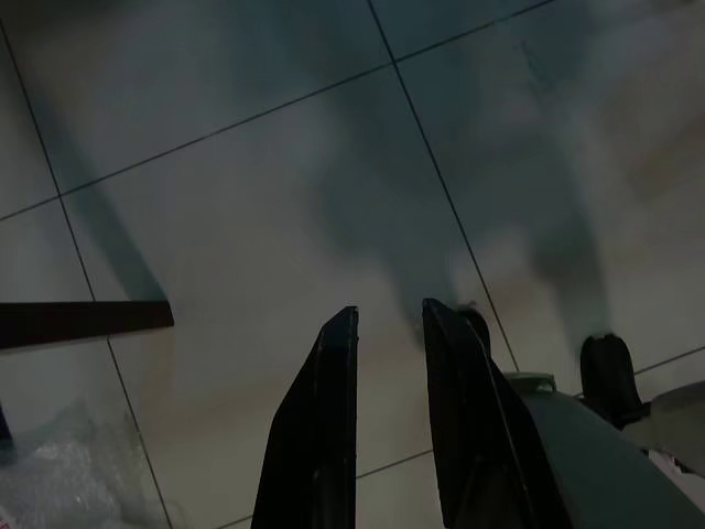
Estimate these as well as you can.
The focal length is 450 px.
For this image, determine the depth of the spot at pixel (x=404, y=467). 0.656 m or so.
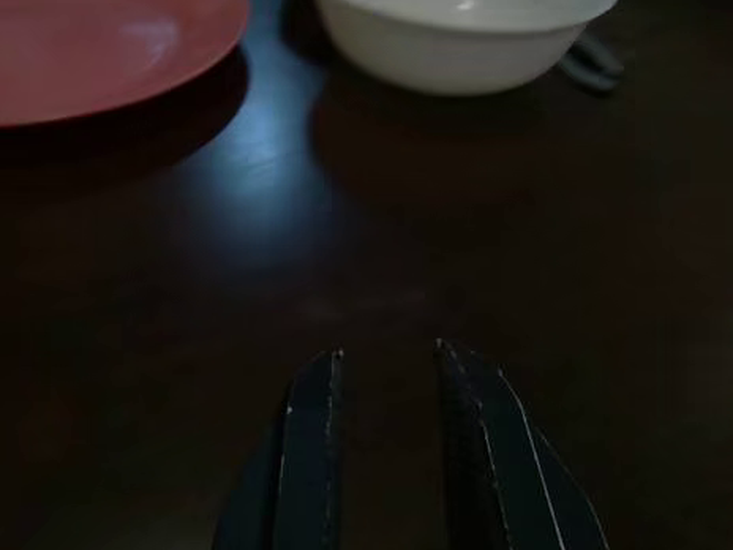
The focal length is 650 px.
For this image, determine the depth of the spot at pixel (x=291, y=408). 0.087 m or so.
